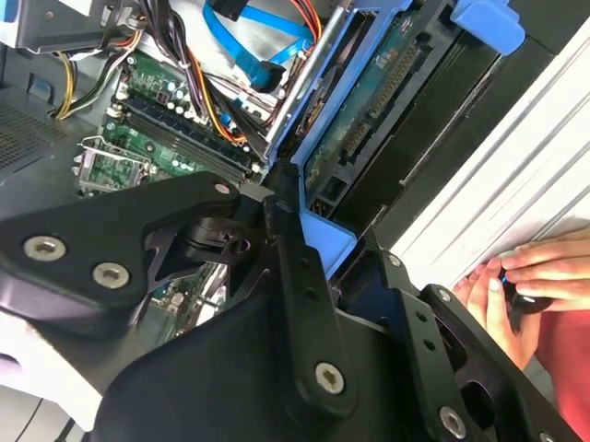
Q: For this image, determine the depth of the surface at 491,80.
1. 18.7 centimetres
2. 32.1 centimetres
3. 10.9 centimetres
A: 1
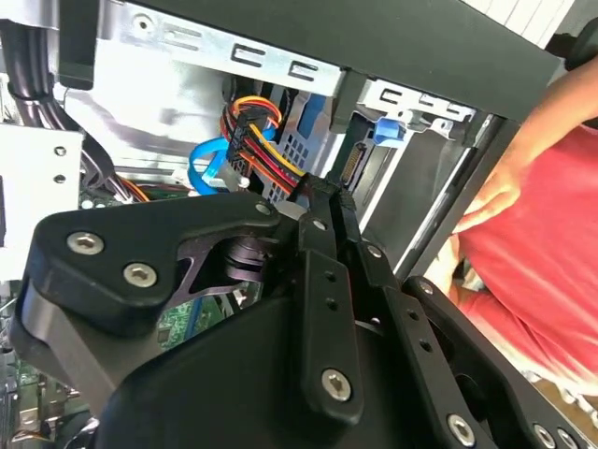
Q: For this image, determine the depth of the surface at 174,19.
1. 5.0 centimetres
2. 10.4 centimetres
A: 2
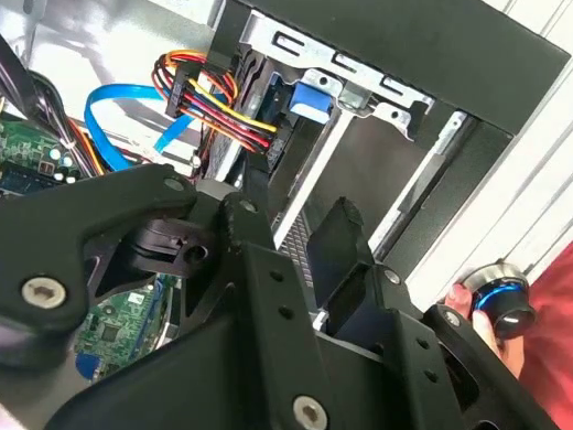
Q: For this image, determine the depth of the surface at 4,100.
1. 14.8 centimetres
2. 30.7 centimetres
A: 2
